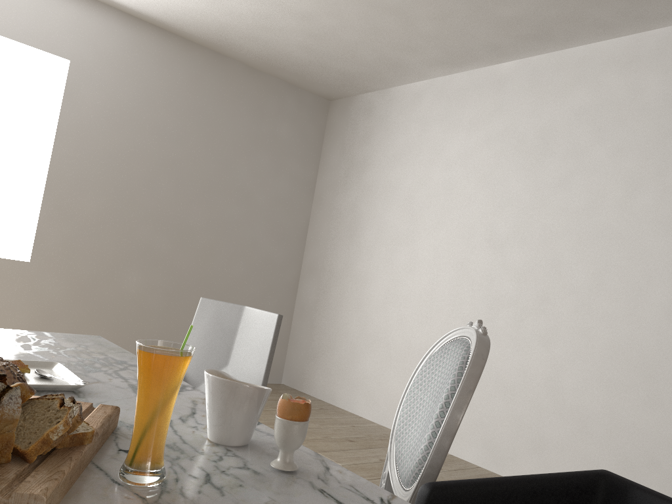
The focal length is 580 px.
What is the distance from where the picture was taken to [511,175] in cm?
339

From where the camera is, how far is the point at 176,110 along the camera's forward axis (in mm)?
4035

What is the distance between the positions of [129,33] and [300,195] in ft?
5.63

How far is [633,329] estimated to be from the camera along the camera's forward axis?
273 centimetres

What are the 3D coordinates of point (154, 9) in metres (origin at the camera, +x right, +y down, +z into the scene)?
(-1.14, -1.52, 3.66)

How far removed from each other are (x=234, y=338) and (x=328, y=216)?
2.83 meters

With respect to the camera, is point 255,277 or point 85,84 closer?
point 85,84

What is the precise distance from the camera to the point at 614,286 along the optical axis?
112 inches

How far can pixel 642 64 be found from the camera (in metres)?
2.91

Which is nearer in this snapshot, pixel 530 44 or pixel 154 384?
pixel 154 384

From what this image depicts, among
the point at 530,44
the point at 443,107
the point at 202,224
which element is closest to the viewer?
the point at 530,44

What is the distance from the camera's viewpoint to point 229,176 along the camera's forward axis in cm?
433

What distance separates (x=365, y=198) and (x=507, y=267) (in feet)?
4.46

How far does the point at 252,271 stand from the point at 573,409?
2.52 meters

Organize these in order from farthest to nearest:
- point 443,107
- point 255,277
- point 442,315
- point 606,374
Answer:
point 255,277 > point 443,107 > point 442,315 > point 606,374

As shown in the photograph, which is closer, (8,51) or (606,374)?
(606,374)

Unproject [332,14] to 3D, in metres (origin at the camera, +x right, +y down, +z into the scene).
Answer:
(-0.02, -1.35, 3.32)

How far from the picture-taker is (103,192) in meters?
3.75

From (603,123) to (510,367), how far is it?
138cm

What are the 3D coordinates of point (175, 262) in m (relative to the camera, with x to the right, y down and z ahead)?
(-1.13, 0.07, 4.10)

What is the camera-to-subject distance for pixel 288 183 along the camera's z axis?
4.66 m

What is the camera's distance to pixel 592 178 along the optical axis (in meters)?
3.01

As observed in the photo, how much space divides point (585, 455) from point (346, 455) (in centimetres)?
117
